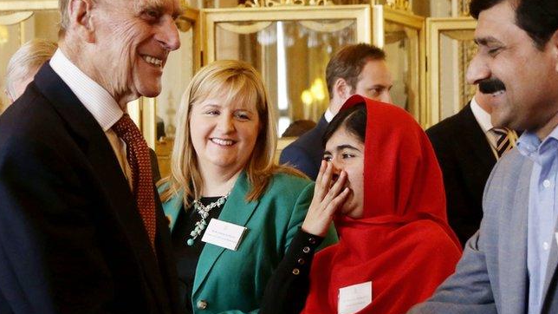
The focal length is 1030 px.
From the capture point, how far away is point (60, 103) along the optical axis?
7.04 ft

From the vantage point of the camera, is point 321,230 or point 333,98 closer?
point 321,230

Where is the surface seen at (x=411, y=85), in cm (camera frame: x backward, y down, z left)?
(-762, -53, -98)

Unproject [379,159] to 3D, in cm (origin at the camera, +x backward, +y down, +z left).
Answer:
(-309, 1, -30)

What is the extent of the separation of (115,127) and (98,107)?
89 millimetres

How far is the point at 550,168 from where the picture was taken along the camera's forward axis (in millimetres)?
2263

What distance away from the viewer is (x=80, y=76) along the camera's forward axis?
2.24 m

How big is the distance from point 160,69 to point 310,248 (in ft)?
3.13

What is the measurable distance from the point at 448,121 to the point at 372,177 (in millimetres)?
1391

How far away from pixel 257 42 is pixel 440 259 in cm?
457

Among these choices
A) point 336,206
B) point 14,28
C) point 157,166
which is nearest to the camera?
point 336,206

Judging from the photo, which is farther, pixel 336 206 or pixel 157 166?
pixel 157 166

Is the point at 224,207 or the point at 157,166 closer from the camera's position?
the point at 224,207

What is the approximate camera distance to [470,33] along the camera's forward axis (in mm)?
7440

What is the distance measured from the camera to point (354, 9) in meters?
7.08

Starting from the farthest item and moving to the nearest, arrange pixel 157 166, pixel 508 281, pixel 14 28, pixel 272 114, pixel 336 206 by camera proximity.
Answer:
pixel 14 28, pixel 157 166, pixel 272 114, pixel 336 206, pixel 508 281

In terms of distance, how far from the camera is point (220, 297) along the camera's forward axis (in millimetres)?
3281

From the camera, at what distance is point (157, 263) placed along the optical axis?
2199 millimetres

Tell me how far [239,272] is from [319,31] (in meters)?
4.17

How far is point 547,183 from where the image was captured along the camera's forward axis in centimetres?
225

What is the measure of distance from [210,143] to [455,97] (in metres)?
6.18

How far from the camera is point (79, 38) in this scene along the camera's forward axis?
2283mm

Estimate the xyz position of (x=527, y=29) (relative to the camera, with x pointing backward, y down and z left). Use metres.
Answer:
(-2.28, -0.28, -0.55)
